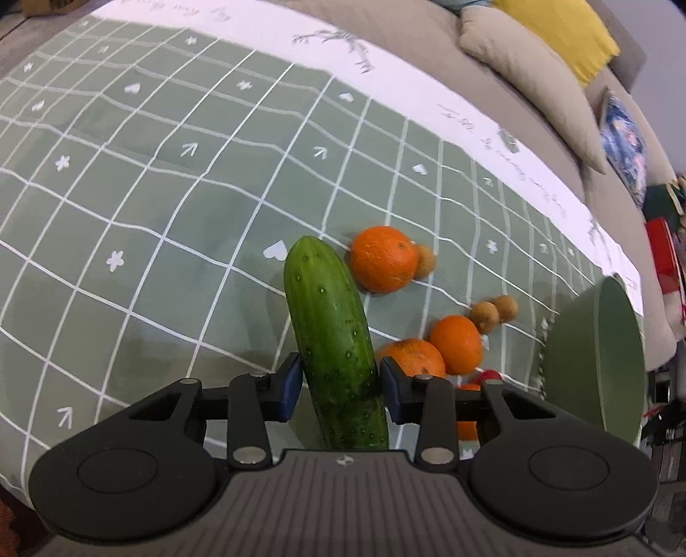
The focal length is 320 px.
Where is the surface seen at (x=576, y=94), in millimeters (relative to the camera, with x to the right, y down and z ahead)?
(563, -465, 512)

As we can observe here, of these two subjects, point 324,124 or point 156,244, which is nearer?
point 156,244

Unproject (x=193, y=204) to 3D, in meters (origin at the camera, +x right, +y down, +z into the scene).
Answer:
(-0.098, -0.053, 0.186)

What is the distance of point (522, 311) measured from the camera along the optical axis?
0.29m

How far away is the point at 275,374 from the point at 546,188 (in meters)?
0.50

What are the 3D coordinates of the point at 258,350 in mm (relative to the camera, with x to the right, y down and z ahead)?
(-51, 38, 181)

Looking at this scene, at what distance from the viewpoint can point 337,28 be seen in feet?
1.19

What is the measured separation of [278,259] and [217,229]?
4.4 centimetres

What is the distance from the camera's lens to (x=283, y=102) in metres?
0.25

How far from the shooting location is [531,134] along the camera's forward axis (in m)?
0.47

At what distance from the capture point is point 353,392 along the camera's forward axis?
0.436ft

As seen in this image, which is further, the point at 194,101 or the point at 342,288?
the point at 194,101

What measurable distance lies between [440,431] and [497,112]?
1.821 ft

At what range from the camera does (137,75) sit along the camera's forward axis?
0.20m

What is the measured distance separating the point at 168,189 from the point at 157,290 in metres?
0.07

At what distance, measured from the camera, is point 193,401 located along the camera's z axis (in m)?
0.08

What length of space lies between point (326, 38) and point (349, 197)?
26.8cm

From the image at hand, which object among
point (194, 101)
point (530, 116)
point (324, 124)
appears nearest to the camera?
point (194, 101)

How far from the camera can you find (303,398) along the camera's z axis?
7.19 inches

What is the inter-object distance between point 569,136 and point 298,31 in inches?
23.26

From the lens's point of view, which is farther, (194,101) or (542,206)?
(542,206)

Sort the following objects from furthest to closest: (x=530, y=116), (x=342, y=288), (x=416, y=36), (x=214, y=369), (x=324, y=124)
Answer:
(x=530, y=116), (x=416, y=36), (x=324, y=124), (x=214, y=369), (x=342, y=288)

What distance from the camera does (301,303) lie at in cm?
13.7
